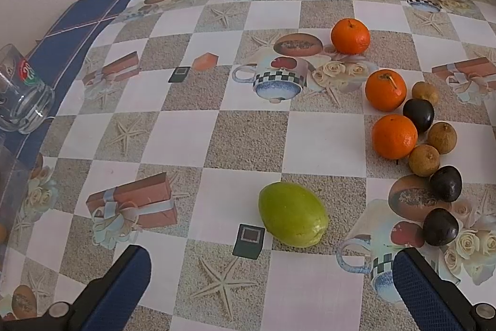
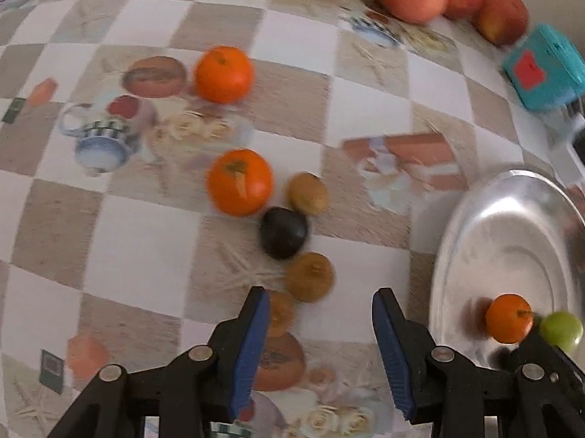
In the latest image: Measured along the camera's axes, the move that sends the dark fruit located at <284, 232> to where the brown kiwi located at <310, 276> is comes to 1.3 centimetres to the right, 2.2 centimetres down and 0.6 centimetres back.
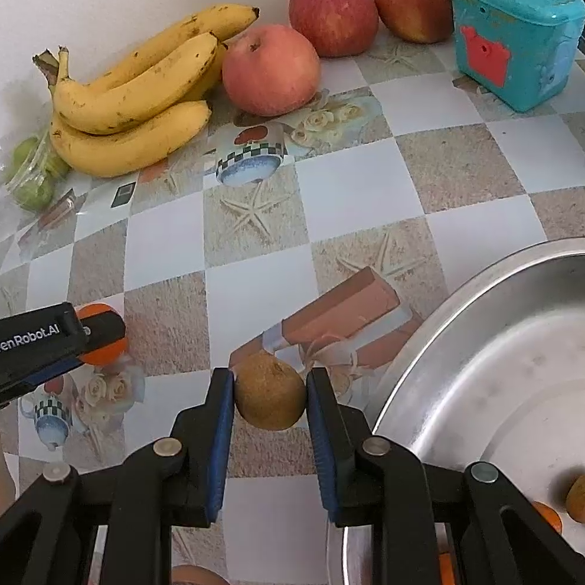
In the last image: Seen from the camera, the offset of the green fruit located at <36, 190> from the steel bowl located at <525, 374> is 35.9 centimetres to the left, 14.1 centimetres up and 17.2 centimetres forward.
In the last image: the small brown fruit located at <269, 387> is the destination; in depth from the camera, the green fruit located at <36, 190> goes closer
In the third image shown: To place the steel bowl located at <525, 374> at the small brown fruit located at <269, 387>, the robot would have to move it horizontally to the left in the image.
